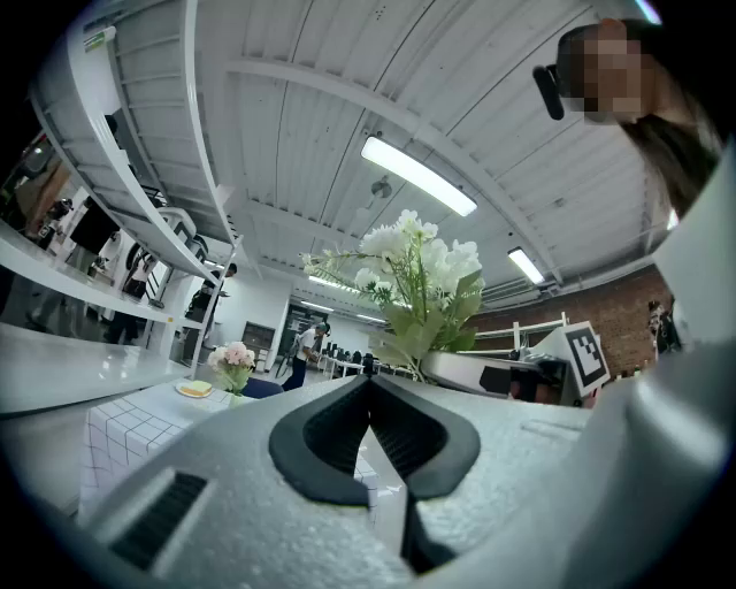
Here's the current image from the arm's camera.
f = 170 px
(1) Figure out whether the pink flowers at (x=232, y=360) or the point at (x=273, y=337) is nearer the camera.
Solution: The pink flowers at (x=232, y=360) is nearer.
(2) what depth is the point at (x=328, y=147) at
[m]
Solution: Around 1.490 m.
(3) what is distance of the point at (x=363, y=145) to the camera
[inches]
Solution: That's 45.1 in.
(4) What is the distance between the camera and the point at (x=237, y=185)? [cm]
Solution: Somewhere near 182.3 cm.
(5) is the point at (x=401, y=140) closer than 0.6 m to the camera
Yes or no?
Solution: no
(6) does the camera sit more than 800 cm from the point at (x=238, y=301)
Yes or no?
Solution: no
